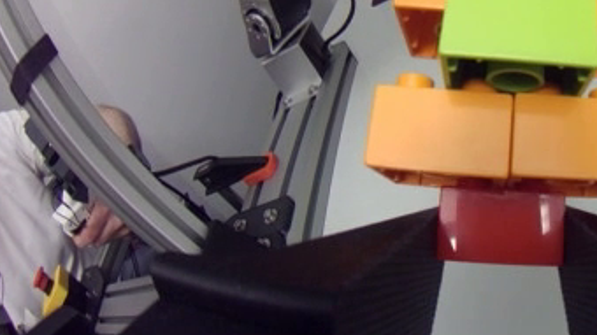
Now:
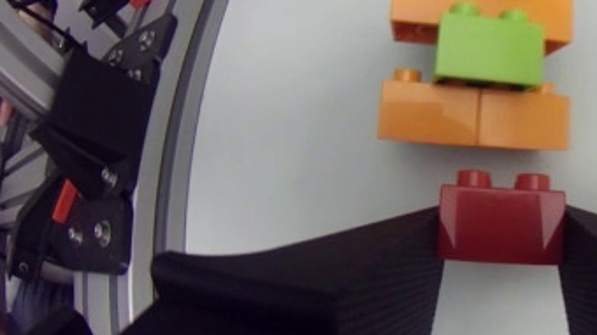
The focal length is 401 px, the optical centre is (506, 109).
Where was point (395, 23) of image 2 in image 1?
moved
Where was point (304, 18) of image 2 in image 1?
[399, 200]
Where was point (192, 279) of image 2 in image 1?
on the gripper
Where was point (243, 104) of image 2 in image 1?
hidden
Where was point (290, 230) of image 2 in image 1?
out of view
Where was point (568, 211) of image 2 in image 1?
on the gripper
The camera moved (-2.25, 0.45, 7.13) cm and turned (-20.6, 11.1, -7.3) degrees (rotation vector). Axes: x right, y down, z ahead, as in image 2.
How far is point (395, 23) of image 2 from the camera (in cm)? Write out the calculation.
Match in image 1: it moved, so can't triangulate
Depth by eye: about 13.1 cm
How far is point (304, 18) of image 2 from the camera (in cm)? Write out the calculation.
Match in image 1: (399, 200)
Lens distortion: too large to triangulate
Depth by eye: about 21.8 cm
